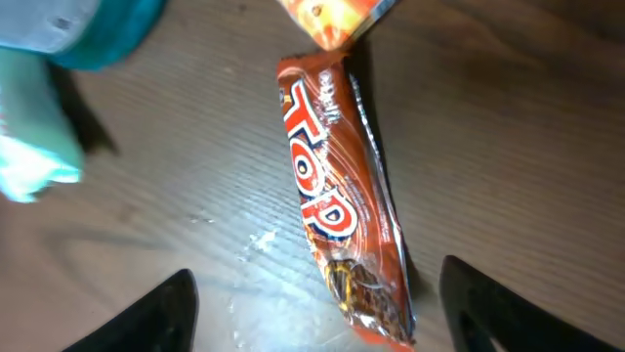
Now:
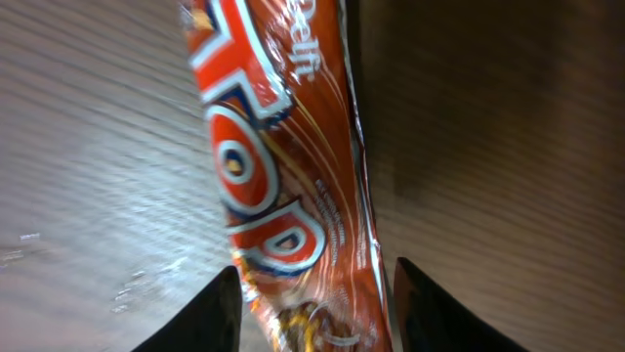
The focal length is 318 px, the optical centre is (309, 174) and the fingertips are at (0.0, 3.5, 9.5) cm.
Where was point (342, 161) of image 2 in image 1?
[359, 165]
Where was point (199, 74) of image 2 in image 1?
[286, 123]
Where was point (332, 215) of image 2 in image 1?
[358, 199]
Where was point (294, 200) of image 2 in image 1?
[334, 188]
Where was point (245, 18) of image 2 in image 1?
[304, 97]
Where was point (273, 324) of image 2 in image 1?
[326, 268]
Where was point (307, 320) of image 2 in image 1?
[348, 269]
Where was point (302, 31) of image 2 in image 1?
[328, 102]
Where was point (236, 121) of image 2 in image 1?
[302, 145]
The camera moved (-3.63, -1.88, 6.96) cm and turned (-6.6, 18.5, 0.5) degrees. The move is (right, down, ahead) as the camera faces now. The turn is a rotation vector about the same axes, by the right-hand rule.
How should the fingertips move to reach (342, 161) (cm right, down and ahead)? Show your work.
In image 1: (359, 165)
Lens distortion: small
With the camera's turn undone = (359, 165) rotated by (6.6, -18.5, -0.5) degrees = (255, 128)
Parallax in x = 255 - 342 = -87 px
Pixels from centre = 255 - 309 = -54 px
Depth = (focal length × move right - pixels from centre × move ahead) / parallax = (318 × (-3.63) - (-54) × 6.96) / (-87) = (-1154.34 - (-375.84)) / (-87) = -778.5 / (-87) = 8.9 cm
Right of the camera = (x - centre x) × depth / focal length = (342 - 309) × 8.9 / 318 = 0.9 cm
Down from the camera = (y - centre y) × depth / focal length = (161 - 174) × 8.9 / 318 = -0.4 cm
Offset = (right, down, depth) - fingertips = (0.9, -0.4, 8.9) - (0.0, 3.5, 9.5) = (0.9, -3.9, -0.6) cm
If I closed now, would that point be between the fingertips? no
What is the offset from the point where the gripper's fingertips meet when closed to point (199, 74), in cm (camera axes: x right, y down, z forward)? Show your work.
In image 1: (286, 123)
Lens distortion: small, but the point shifts too little to triangulate reliably
Depth ≈ 8.7 cm
Right of the camera = (x - centre x) × depth / focal length = (199 - 309) × 8.7 / 318 = -3.0 cm
Down from the camera = (y - centre y) × depth / focal length = (74 - 174) × 8.7 / 318 = -2.7 cm
Offset = (right, down, depth) - fingertips = (-3.0, -2.7, 8.7) - (0.0, 3.5, 9.5) = (-3.0, -6.2, -0.8) cm
If I closed now, would that point be between the fingertips? no
